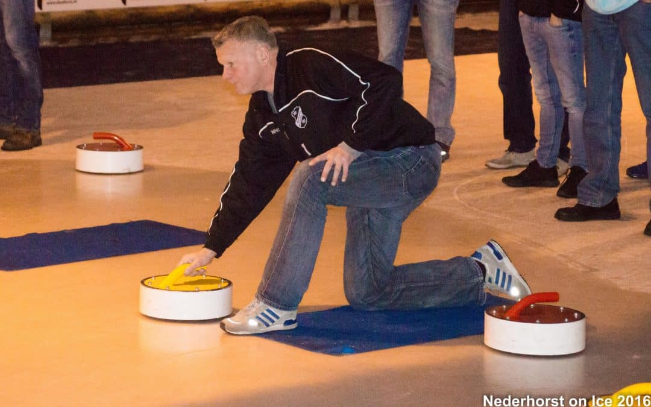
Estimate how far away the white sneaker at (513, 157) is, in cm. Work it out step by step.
Edges: (486, 161), (535, 158)
Real size across the view ≈ 26.6 cm
Apparent size = sqrt((535 - 486)^2 + (161 - 158)^2) = 49 px
Focal length ≈ 2270 px
Distance = focal length * real size / apparent size = 2270 * 26.6 / 49 = 1232.3 cm
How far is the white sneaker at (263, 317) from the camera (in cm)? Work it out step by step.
Edges: (221, 321), (296, 313)
Real size across the view ≈ 23.9 cm
Apparent size = sqrt((296 - 221)^2 + (321 - 313)^2) = 75 px
Distance = focal length * real size / apparent size = 2270 * 23.9 / 75 = 723.4 cm
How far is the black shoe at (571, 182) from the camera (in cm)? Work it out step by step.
Edges: (579, 166), (564, 198)
Real size across the view ≈ 16.9 cm
Apparent size = sqrt((579 - 564)^2 + (198 - 166)^2) = 35 px
Distance = focal length * real size / apparent size = 2270 * 16.9 / 35 = 1096.1 cm
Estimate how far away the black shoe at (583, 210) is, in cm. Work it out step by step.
Edges: (554, 217), (619, 208)
Real size across the view ≈ 29.6 cm
Apparent size = sqrt((619 - 554)^2 + (217 - 208)^2) = 66 px
Distance = focal length * real size / apparent size = 2270 * 29.6 / 66 = 1018.1 cm
